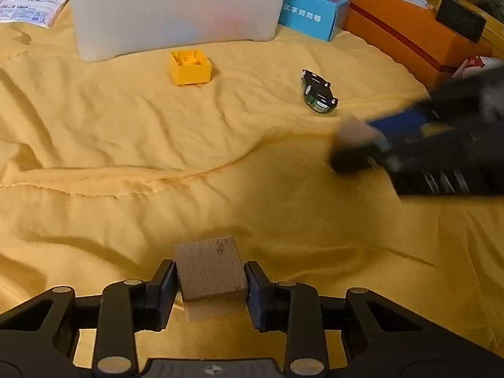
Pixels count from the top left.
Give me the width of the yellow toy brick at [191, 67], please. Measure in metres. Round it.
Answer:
0.04 m.
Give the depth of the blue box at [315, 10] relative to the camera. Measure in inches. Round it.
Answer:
15 in.
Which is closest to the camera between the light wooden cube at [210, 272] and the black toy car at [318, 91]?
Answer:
The light wooden cube.
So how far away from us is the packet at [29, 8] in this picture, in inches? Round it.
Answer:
14 in.
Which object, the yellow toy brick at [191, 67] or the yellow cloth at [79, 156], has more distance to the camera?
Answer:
The yellow toy brick.
